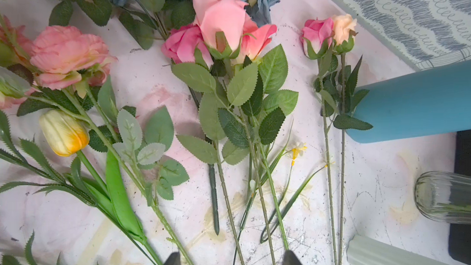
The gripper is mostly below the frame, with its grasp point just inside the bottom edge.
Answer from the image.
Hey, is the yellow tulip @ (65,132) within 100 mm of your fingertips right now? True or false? False
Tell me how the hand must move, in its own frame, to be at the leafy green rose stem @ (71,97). 152 mm left / 30 mm up / 139 mm forward
